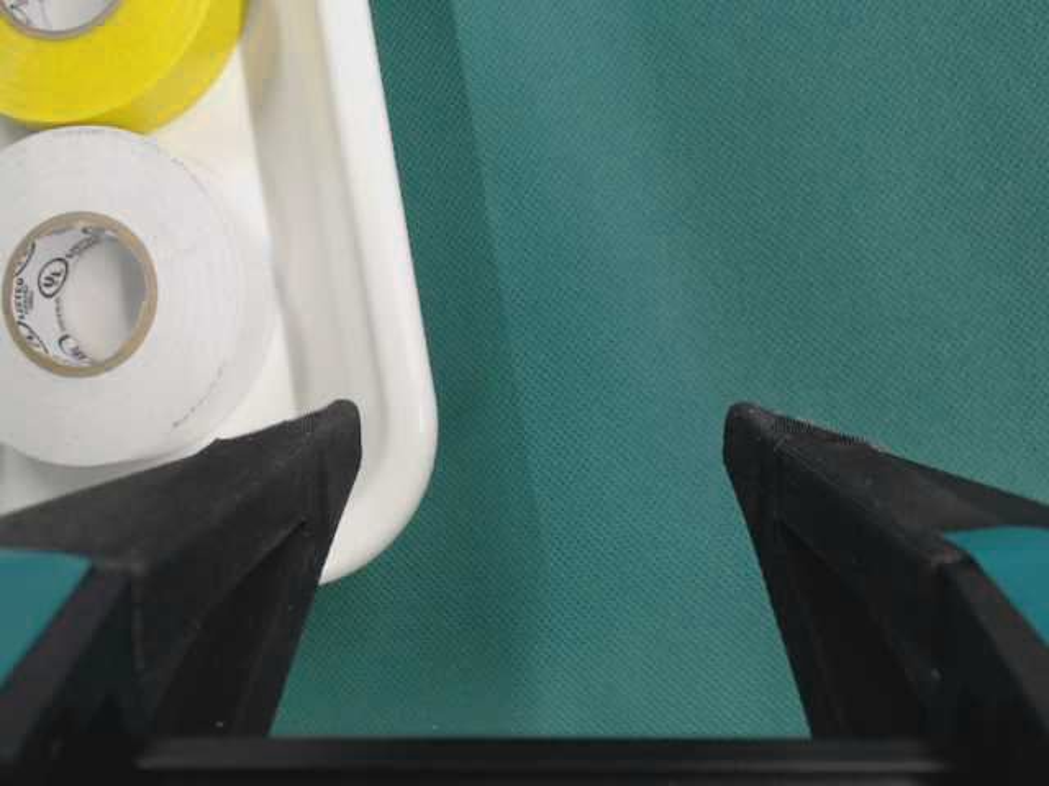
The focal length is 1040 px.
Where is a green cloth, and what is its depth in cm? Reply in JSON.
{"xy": [685, 208], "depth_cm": 22.9}
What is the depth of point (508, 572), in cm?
23.1
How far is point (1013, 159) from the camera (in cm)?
22.0
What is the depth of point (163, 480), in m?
0.12
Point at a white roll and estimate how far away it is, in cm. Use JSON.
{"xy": [82, 189], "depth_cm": 22.8}
